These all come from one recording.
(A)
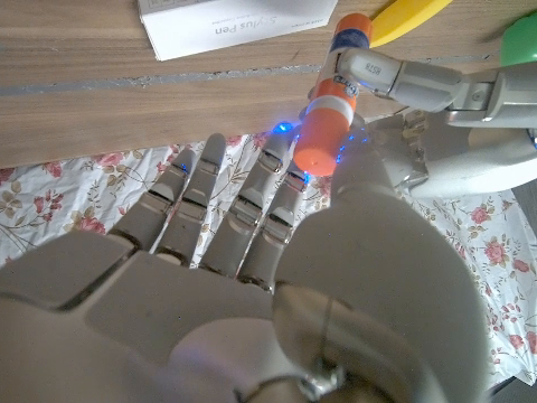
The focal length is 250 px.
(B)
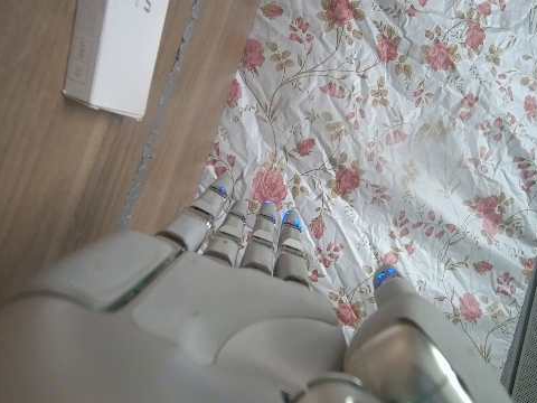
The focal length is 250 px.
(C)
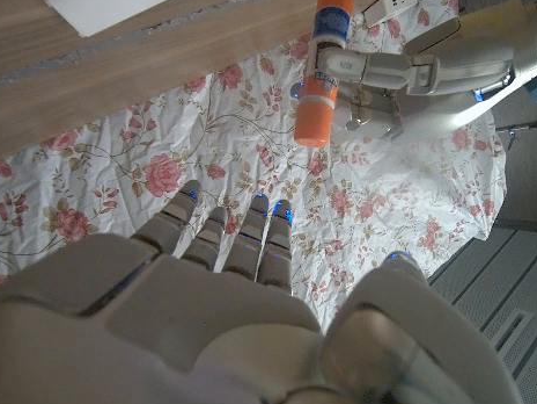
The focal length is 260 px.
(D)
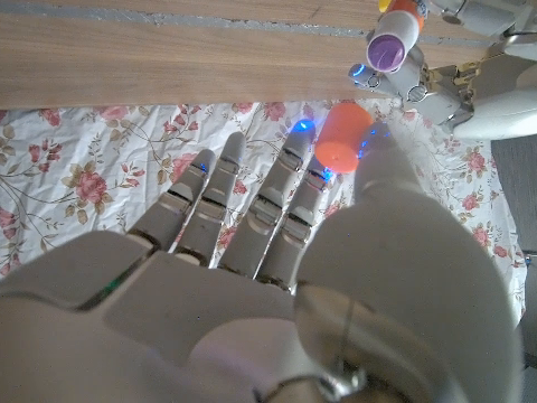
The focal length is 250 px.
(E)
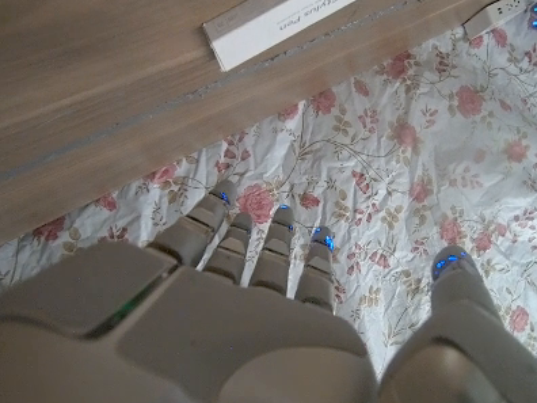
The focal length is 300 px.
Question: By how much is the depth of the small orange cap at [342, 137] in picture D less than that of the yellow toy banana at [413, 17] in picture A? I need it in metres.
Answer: 0.183 metres

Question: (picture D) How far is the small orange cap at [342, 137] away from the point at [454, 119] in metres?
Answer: 0.168 metres

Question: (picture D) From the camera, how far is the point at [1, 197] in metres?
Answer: 0.439 metres

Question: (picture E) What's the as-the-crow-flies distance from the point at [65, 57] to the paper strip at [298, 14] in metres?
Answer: 0.184 metres

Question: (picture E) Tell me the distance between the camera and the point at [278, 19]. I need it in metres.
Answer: 0.272 metres

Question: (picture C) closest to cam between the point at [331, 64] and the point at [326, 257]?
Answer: the point at [331, 64]

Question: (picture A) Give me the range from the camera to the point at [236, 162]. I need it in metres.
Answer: 0.625 metres

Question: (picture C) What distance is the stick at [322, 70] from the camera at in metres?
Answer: 0.186 metres

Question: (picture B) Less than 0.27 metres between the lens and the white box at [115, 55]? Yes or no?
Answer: yes

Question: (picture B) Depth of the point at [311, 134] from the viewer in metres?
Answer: 0.542 metres

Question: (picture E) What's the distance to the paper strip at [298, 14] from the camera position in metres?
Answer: 0.280 metres

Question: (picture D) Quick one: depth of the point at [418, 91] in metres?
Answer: 0.215 metres

